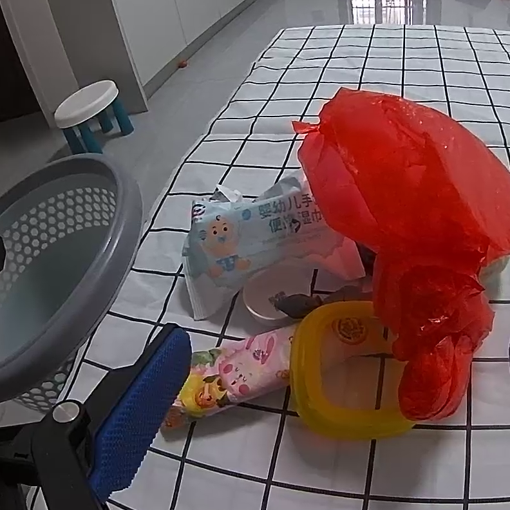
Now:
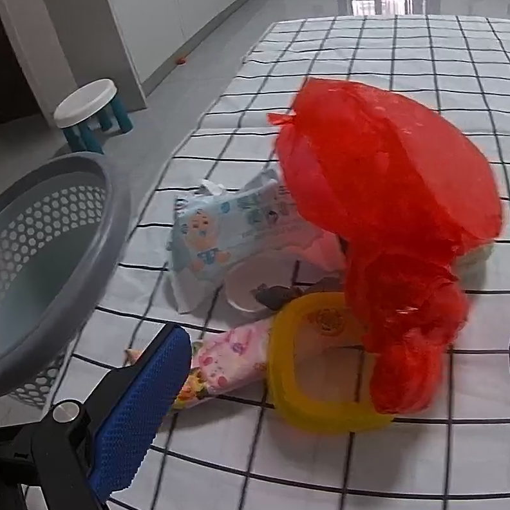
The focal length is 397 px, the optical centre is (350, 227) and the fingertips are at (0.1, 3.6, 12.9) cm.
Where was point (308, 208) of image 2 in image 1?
[335, 218]
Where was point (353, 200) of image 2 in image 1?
[381, 211]
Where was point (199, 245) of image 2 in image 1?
[217, 251]
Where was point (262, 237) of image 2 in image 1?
[283, 245]
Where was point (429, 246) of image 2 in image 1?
[457, 257]
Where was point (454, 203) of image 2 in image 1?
[484, 215]
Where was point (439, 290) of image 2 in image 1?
[468, 299]
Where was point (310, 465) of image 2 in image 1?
[332, 471]
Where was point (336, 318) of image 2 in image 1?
[357, 326]
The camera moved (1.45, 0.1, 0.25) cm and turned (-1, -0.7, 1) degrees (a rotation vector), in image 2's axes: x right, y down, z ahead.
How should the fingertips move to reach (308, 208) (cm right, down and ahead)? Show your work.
Match in image 1: (335, 218)
Lens distortion: small
With the camera's turn undone = (335, 218) rotated by (1, 0.7, -1) degrees = (340, 211)
Shift in x = 340 − 308 = 32 px
Pixels from centre = 340 − 350 = -10 px
Depth = (focal length × move right − pixels from centre × move ahead) / shift = (397 × 1.45 − (-10) × 0.25) / 32 = (575.65 − (-2.5)) / 32 = 578.15 / 32 = 18.1 cm
Right of the camera = (x − centre x) × depth / focal length = (308 − 350) × 18.1 / 397 = -1.9 cm
Down from the camera = (y − centre y) × depth / focal length = (208 − 227) × 18.1 / 397 = -0.9 cm
From the fingertips = (right, down, depth) − fingertips = (-1.9, -0.9, 18.1) − (0.1, 3.6, 12.9) = (-2.0, -4.5, 5.2) cm
Is that point where the fingertips would close? no
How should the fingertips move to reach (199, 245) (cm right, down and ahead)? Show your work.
Match in image 1: (217, 251)
Lens distortion: too large to triangulate
Estimated depth ≈ 21.8 cm
Right of the camera ≈ -8.7 cm
Down from the camera ≈ 1.0 cm
From the fingertips = (right, down, depth) − fingertips = (-8.7, 1.0, 21.8) − (0.1, 3.6, 12.9) = (-8.8, -2.6, 8.9) cm
Is that point where the fingertips would close? no
